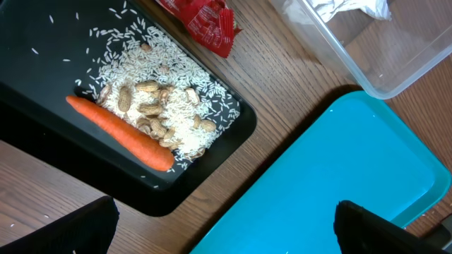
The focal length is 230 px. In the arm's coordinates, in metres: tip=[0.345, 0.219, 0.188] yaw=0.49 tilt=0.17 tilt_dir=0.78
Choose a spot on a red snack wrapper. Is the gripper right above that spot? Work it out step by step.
Red snack wrapper: at (206, 17)
Spot straight below the gripper: (200, 92)
Offset right in the image ~ 0.007 m
Offset up in the image ~ 0.078 m
Image right, in the arm's axes = (cos(yaw), sin(yaw)) = (cos(0.49), sin(0.49)) = (0.882, 0.471)
Image up, in the arm's axes = (-sin(yaw), cos(yaw)) = (-0.471, 0.882)
Move = offset right * image right + offset up * image up = 0.007 * (0.882, 0.471) + 0.078 * (-0.471, 0.882) = (-0.031, 0.072) m
Goal = tip + move = (0.345, 0.219) + (-0.031, 0.072) = (0.314, 0.291) m
Length of the move = sqrt((-0.031)**2 + 0.072**2) = 0.078 m
Lined up (within 0.02 m)? 0.078 >= 0.02, so no
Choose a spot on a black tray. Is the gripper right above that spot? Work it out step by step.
Black tray: at (44, 128)
Spot straight below the gripper: (200, 92)
Offset right in the image ~ -0.177 m
Offset up in the image ~ -0.037 m
Image right, in the arm's axes = (cos(yaw), sin(yaw)) = (cos(0.49), sin(0.49)) = (0.882, 0.471)
Image up, in the arm's axes = (-sin(yaw), cos(yaw)) = (-0.471, 0.882)
Move = offset right * image right + offset up * image up = -0.177 * (0.882, 0.471) + (-0.037) * (-0.471, 0.882) = (-0.139, -0.116) m
Goal = tip + move = (0.345, 0.219) + (-0.139, -0.116) = (0.206, 0.103) m
Length of the move = sqrt((-0.139)**2 + (-0.116)**2) = 0.181 m
Lined up (within 0.02 m)? 0.181 >= 0.02, so no
